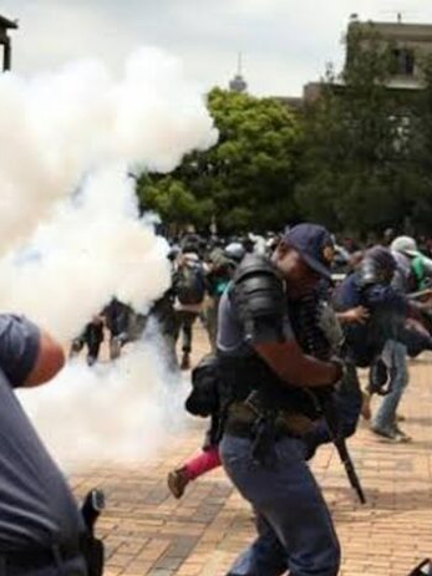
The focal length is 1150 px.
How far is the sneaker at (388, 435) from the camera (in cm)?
1062.5
